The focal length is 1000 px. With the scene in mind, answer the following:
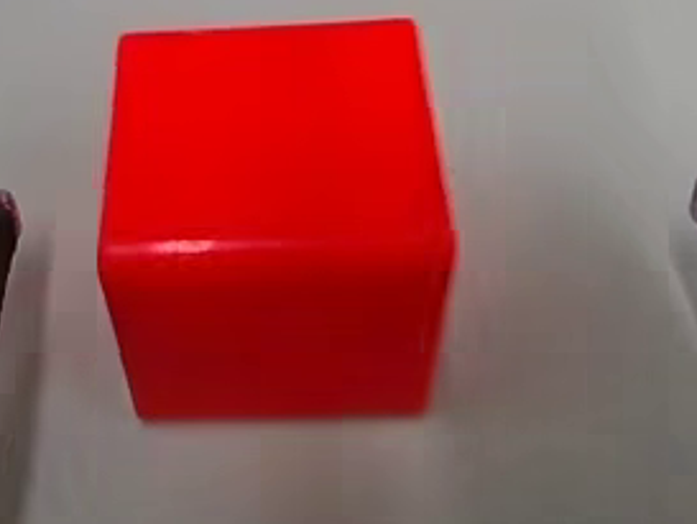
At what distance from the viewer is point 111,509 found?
9.9 centimetres

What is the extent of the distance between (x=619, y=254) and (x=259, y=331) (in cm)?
4.7

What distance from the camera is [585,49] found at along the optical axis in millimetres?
136

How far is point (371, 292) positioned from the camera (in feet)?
0.291

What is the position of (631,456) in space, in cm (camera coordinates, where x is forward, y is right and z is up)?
(10.6, 2.8, -1.9)

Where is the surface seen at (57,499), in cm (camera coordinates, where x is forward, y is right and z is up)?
(9.9, -2.9, -2.3)

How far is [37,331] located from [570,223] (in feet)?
0.203

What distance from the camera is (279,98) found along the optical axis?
0.094 m

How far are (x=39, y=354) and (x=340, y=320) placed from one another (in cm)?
3.7

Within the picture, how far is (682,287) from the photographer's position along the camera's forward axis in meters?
0.116

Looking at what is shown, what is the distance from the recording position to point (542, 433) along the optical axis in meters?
0.107

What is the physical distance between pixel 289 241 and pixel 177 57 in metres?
0.024

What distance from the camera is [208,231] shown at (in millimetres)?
85

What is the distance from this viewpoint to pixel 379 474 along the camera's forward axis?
105 mm

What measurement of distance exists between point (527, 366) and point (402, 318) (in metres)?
0.024

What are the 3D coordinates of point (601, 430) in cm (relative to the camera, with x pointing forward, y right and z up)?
(10.7, 2.5, -1.7)

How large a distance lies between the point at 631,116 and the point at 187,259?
0.069 m

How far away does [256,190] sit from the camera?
88 millimetres
